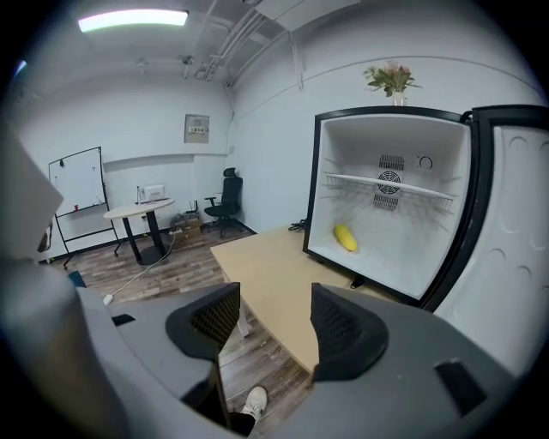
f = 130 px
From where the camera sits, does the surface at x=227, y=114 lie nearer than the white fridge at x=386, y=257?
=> No
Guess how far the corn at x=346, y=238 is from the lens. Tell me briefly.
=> It's 43.1 cm away.
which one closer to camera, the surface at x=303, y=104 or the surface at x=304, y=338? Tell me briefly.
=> It looks like the surface at x=304, y=338 is nearer.
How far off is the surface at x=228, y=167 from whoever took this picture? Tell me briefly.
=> Depth: 245.7 cm.
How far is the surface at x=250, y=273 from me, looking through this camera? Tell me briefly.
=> Approximately 38.4 cm.
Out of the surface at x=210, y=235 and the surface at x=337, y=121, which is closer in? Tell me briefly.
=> The nearer one is the surface at x=337, y=121.
